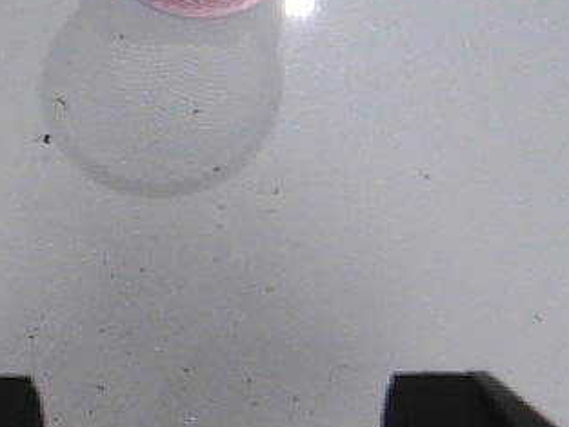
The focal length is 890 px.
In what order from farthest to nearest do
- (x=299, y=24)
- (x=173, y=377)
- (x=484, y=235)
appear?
(x=299, y=24), (x=484, y=235), (x=173, y=377)

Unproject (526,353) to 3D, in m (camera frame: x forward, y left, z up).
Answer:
(0.322, -0.083, -0.048)

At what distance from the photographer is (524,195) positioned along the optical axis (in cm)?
34.2

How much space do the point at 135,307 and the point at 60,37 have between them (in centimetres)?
11.4

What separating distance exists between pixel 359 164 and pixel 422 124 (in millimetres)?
30

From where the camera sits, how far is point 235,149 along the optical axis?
33.7 centimetres

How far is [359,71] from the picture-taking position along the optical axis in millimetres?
353

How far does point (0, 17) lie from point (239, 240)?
0.13 meters

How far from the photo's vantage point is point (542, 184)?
1.129ft

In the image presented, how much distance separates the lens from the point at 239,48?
13.85 inches

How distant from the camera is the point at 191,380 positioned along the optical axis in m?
0.31

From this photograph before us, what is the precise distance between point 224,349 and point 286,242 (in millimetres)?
45

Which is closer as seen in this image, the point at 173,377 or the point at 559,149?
the point at 173,377

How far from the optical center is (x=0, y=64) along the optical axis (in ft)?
1.11

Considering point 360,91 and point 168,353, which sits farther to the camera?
point 360,91

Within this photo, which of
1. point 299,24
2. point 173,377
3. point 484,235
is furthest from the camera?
point 299,24

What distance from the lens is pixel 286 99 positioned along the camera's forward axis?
346 millimetres

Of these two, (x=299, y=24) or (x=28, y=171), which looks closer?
(x=28, y=171)

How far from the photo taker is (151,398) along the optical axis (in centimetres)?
30.4

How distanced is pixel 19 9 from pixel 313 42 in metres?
0.12

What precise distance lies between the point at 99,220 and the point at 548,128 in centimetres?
17.3

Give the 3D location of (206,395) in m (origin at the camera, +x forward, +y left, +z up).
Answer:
(0.306, 0.027, -0.062)

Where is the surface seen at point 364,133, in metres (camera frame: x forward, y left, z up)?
(0.345, -0.030, 0.030)
